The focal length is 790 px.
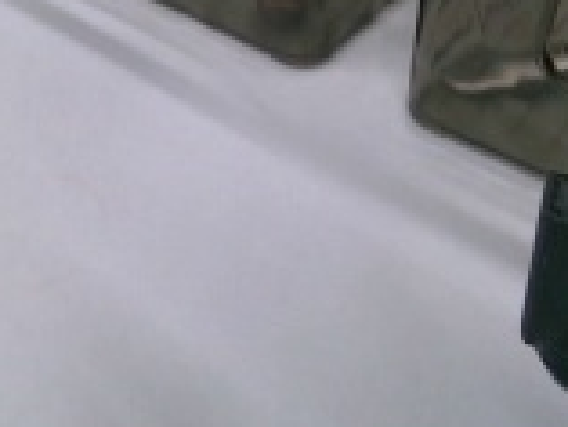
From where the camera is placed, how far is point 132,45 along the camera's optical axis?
0.25m

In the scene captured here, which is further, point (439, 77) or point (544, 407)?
point (439, 77)

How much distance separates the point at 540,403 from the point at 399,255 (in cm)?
4.3

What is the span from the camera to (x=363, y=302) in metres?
0.18

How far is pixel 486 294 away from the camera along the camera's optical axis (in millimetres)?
183

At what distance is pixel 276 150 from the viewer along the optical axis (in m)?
0.21

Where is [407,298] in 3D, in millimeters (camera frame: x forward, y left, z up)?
(183, -26, -18)

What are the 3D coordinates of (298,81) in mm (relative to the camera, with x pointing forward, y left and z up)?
(233, -4, 39)

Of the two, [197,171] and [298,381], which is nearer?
[298,381]

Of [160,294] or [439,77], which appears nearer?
[160,294]

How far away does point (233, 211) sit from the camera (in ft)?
0.66

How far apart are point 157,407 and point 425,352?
5.7cm

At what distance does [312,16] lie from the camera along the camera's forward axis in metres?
0.23

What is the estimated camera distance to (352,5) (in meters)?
0.24

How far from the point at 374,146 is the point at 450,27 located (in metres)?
0.04

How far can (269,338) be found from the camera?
17.6cm

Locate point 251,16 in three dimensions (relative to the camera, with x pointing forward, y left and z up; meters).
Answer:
(0.235, 0.010, 0.060)

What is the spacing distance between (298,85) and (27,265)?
95mm

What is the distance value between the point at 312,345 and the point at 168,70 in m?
0.10

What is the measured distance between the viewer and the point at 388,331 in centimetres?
17.7

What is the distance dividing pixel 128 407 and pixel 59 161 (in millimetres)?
79
